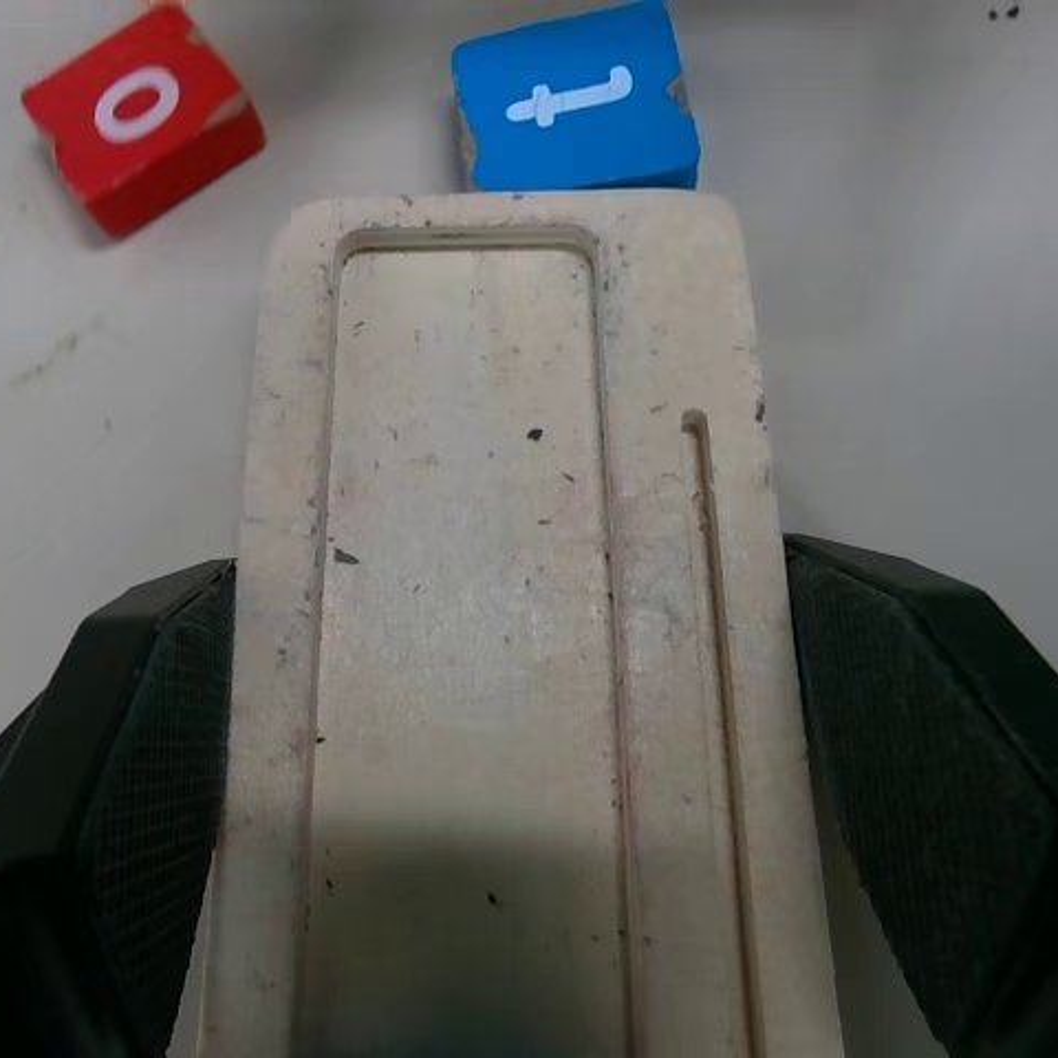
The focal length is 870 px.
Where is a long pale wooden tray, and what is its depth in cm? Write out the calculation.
Location: (516, 832)
Edge pixels: (236, 624), (787, 624)
Size in pixels = 787 - 236 = 551 px
Physical size ~ 5.8 cm
Depth = focal length * physical size / size in pixels = 870 * 5.8 / 551 = 9.2 cm
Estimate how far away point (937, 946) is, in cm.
6.7
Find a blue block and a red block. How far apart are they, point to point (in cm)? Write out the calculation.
Blue block: pixel (571, 104), depth ~ 11.7 cm
Red block: pixel (146, 120), depth ~ 13.6 cm
Difference across the image ~ 6.5 cm
Depth difference = 13.6 - 11.7 = 1.9 cm
Straight-line distance = sqrt(difference across the image**2 + depth difference**2) = sqrt(6.5**2 + 1.9**2) = 6.8 cm
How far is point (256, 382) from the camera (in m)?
0.101
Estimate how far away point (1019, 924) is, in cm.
5.9
